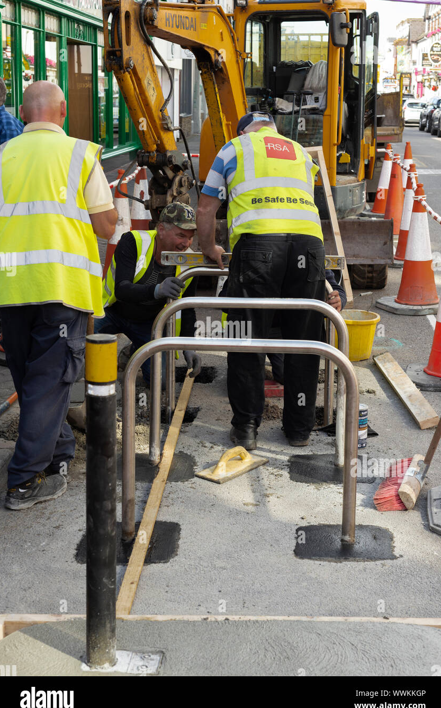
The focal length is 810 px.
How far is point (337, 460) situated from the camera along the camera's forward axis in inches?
184

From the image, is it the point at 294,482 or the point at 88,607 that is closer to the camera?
the point at 88,607

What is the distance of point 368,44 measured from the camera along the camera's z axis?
10.5 metres

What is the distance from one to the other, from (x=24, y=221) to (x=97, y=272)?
0.45 metres

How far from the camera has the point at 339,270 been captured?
26.5 ft

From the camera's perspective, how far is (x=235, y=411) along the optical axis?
4.96 metres

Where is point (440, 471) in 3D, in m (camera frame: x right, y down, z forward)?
(1.26, 0.67, 4.62)

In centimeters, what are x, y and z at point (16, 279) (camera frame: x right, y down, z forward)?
(-98, -35, 387)

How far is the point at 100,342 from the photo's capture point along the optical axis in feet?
8.15

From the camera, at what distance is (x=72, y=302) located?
13.0 ft

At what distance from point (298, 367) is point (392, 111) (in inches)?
567

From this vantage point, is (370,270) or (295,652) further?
(370,270)

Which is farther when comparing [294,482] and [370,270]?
[370,270]

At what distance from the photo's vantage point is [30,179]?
3.82 m

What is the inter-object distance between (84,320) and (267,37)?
7120 mm

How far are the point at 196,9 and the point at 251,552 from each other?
579 cm

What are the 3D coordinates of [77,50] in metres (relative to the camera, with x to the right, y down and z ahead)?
(-3.02, -6.40, 17.02)

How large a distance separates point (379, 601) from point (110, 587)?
127 centimetres

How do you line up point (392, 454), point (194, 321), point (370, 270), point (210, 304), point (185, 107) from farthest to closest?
point (185, 107) > point (370, 270) > point (194, 321) > point (392, 454) > point (210, 304)

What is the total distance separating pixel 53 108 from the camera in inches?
156

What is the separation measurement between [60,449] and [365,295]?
538 centimetres

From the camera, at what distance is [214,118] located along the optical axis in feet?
27.8

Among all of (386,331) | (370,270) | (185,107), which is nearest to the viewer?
(386,331)
